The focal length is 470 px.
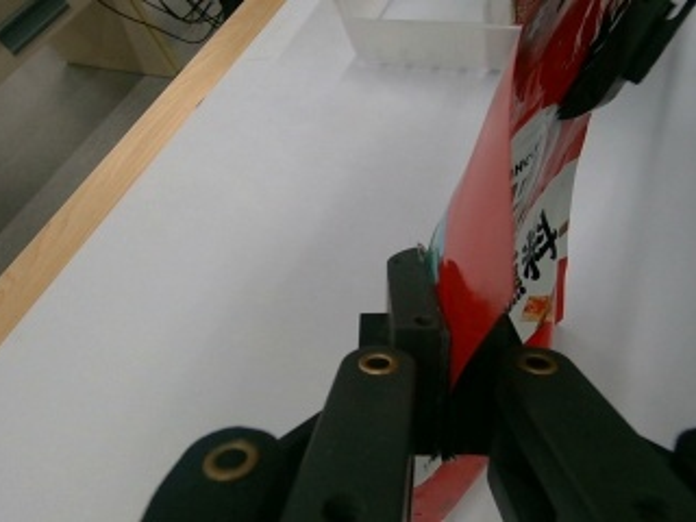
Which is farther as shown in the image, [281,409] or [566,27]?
[281,409]

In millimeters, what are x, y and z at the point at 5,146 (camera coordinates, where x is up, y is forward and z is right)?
(390, 1678, -1163)

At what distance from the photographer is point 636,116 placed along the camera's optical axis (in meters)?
0.330

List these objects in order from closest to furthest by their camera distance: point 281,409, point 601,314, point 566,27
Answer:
point 566,27, point 601,314, point 281,409

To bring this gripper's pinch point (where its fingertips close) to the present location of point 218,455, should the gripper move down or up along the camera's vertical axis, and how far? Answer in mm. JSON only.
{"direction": "down", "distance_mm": 17}

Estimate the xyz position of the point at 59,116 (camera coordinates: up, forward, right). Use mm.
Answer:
(504, 1702, -999)

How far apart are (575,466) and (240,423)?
268 mm

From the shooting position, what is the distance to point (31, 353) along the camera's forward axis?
1.184ft

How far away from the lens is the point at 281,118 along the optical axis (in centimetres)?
43.0

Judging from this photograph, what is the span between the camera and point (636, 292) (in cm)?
26.3

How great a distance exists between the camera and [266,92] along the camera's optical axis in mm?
456

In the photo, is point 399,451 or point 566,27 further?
point 566,27

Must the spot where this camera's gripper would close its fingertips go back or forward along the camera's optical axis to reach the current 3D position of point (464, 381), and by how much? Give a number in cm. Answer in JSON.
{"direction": "back", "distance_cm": 3.1}

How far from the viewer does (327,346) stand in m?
0.300

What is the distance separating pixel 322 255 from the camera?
13.31 inches

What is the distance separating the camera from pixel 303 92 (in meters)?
0.442

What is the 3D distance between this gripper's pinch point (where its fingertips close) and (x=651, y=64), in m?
0.095

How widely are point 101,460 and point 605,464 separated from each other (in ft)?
1.064

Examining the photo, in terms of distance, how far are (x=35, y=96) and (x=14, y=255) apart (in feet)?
2.494

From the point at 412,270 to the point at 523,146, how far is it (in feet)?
0.132

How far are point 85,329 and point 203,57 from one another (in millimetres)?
347

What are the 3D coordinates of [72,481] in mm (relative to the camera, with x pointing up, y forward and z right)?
(-135, 299, -168)

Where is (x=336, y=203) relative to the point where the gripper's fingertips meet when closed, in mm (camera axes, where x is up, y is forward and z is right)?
(51, 247, -26)

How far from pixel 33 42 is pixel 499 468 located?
159.8 centimetres

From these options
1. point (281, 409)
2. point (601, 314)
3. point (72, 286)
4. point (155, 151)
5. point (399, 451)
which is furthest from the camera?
point (155, 151)

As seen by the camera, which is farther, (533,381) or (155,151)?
(155,151)

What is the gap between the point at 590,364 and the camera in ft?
0.820
